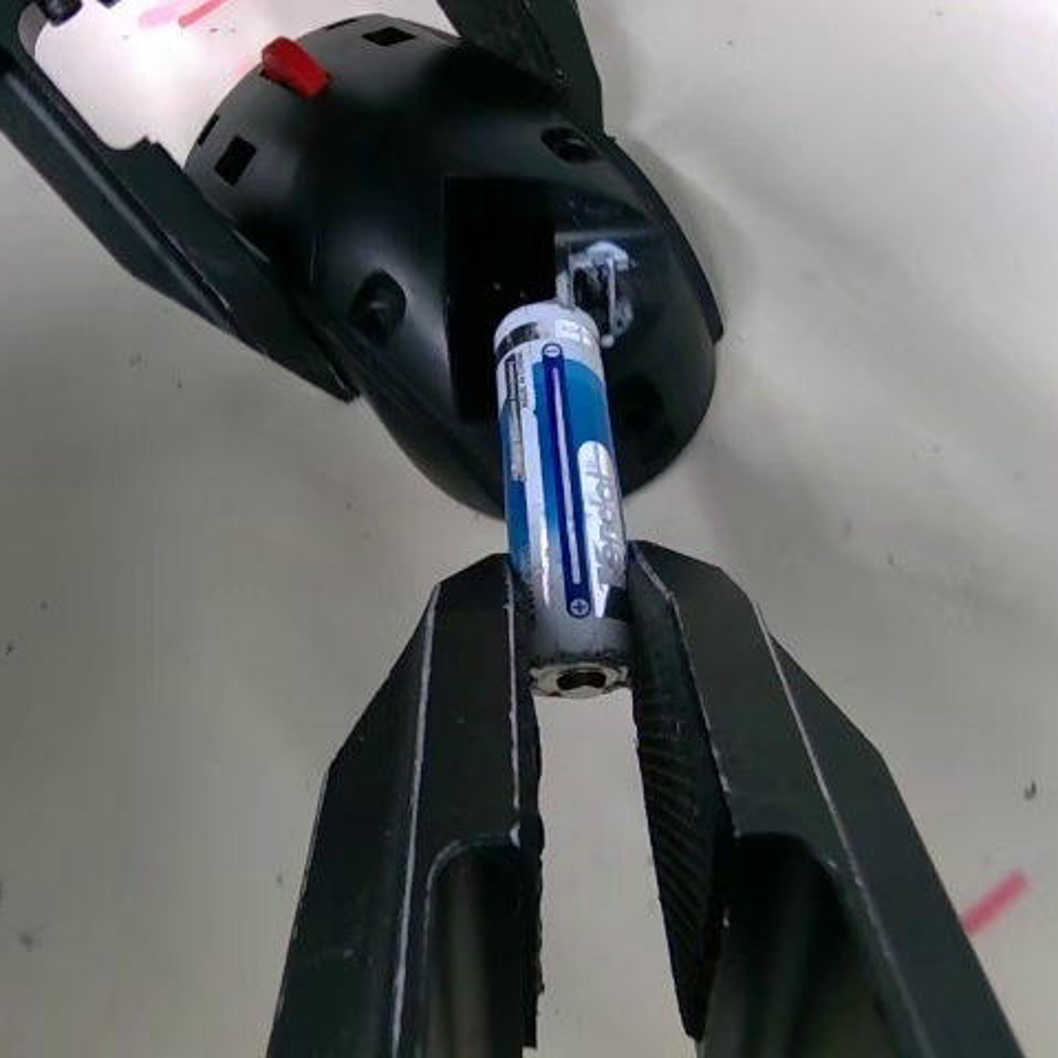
[INFO] estimated width of the blue battery @ (560, 497) (centimeters): 1.3
